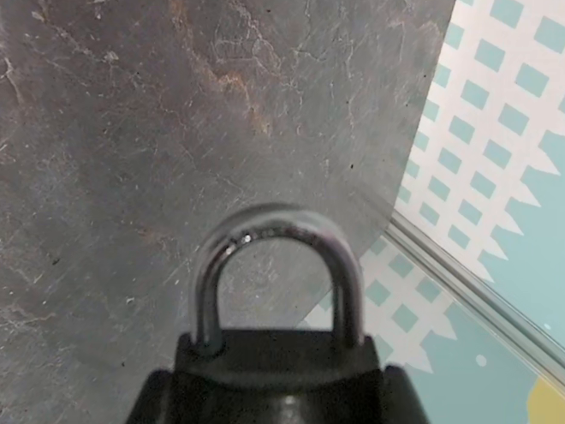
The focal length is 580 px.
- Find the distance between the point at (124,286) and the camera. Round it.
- 0.40 meters.
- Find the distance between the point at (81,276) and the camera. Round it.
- 0.36 meters.
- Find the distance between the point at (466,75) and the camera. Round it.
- 0.66 meters.
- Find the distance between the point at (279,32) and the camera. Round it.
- 0.35 meters.
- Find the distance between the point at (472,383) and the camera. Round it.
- 0.84 meters.
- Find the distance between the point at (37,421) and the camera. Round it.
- 0.42 meters.
